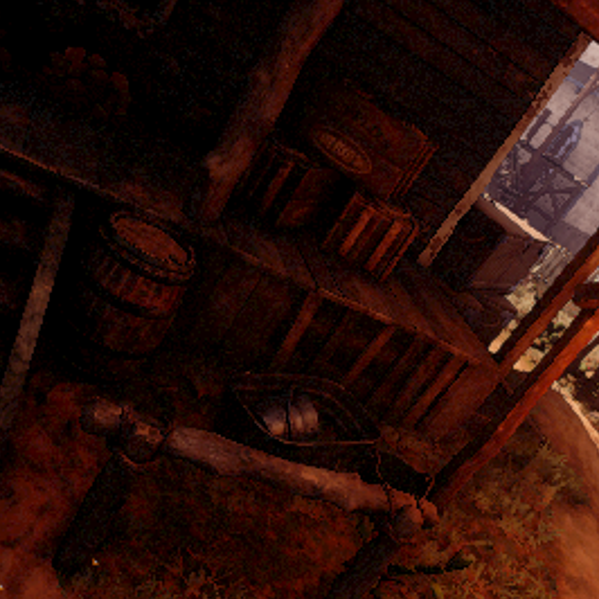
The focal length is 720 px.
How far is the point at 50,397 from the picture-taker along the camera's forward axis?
4.34 m

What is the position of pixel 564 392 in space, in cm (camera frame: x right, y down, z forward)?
(367, 133, 1001)

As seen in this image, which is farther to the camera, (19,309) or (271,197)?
(271,197)

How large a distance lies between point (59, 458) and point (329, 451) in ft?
6.19

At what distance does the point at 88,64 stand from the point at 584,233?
24198 millimetres

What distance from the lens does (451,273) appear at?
870 centimetres

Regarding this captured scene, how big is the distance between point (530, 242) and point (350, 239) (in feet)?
12.8

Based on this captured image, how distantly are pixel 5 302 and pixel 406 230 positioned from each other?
344 centimetres

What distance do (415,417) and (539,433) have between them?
6.07 ft

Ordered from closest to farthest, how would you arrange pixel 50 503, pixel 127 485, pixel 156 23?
pixel 127 485, pixel 50 503, pixel 156 23

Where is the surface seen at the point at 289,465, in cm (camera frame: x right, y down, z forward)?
(-5, 82, 346)

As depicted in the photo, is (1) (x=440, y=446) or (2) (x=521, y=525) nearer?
(2) (x=521, y=525)

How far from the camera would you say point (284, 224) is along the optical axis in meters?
6.10

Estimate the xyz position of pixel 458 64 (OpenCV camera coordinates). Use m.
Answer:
(1.48, -2.18, 6.93)

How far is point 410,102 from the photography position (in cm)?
700

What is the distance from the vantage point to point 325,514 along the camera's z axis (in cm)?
491

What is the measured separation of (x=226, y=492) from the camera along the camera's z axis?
14.8ft

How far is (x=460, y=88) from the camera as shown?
278 inches

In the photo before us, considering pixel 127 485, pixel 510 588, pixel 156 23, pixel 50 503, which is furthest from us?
pixel 156 23

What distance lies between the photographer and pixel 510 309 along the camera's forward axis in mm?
9617

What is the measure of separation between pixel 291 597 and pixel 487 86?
5.18 meters

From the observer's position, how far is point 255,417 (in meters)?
4.88

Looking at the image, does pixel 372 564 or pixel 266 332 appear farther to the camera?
pixel 266 332
